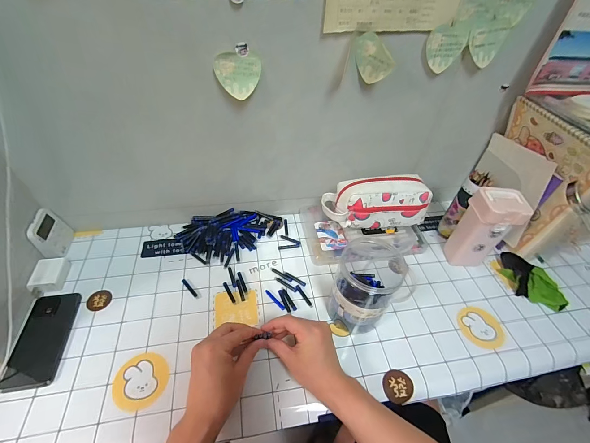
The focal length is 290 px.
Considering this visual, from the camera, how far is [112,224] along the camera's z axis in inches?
25.17

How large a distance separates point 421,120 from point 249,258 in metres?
0.46

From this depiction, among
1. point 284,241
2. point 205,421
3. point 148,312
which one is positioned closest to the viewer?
point 205,421

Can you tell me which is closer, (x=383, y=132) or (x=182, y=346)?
(x=182, y=346)

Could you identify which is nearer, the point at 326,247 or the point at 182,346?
the point at 182,346

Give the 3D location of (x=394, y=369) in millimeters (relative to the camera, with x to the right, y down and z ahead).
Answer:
(163, 243, 479)

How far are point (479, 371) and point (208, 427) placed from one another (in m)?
0.44

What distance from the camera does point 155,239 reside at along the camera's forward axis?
0.63 m

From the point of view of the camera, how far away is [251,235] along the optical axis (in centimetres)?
64.7

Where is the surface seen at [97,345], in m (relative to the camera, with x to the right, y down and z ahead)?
(-0.319, 0.200, 0.471)

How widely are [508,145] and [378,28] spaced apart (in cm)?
39.3

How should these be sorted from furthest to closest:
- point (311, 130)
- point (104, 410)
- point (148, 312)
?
point (311, 130)
point (148, 312)
point (104, 410)

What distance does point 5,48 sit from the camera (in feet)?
1.30

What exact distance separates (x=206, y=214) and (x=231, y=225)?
71 mm

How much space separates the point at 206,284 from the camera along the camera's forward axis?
56.1 cm

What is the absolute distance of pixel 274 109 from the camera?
0.53 metres

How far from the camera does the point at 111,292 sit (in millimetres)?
539

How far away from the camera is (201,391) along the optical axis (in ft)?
1.20

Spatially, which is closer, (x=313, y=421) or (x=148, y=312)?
(x=313, y=421)

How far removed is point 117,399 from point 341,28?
635 mm

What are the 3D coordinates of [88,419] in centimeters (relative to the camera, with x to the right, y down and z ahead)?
(-28.7, 27.5, 40.6)

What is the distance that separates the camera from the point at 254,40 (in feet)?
1.42

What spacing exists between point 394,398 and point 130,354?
1.387 feet
